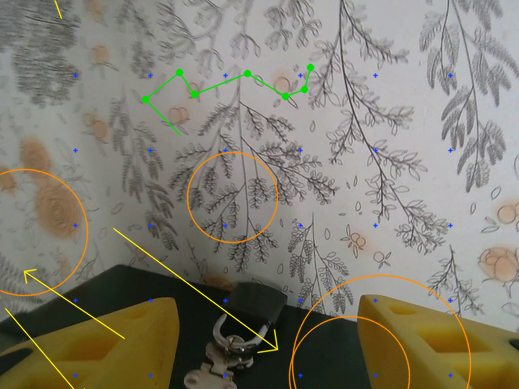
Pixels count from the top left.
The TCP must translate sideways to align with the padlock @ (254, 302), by 0.006 metres to the left.
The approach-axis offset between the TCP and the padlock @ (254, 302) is 0.060 metres.
